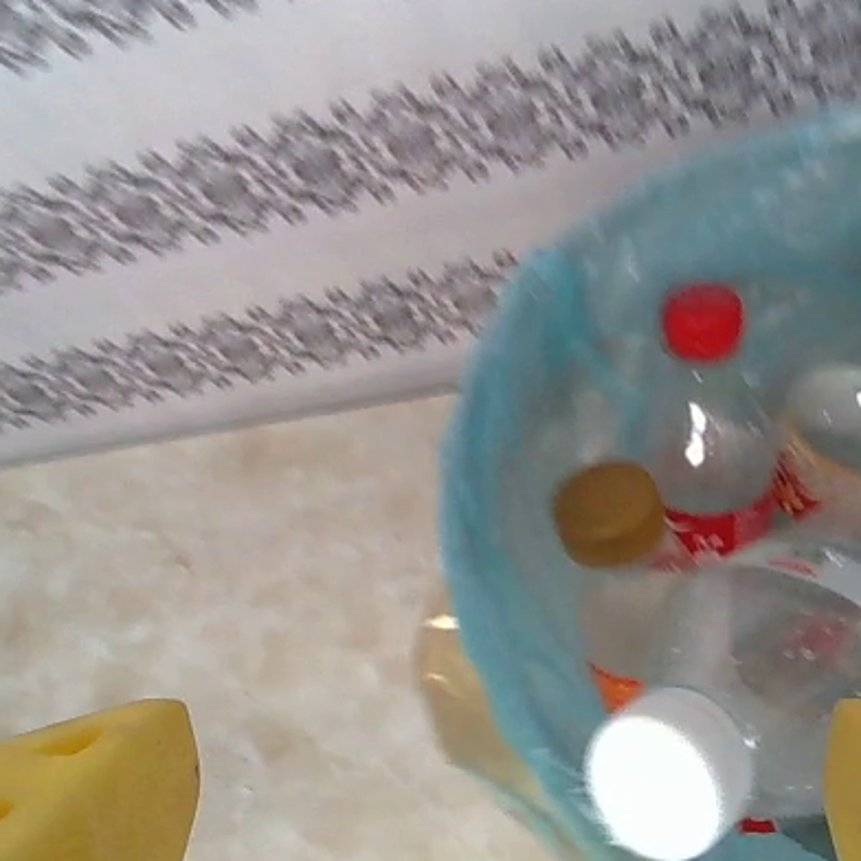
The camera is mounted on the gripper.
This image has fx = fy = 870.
For a robot that picked up the translucent light-blue liner at (501,455), which way would it carry it to reach the plastic bottles at (769,627), left or right in the frame?
=> right
The translucent light-blue liner at (501,455) stays where it is. Does the plastic bottles at (769,627) need to move up or down in the image to get there?
=> up
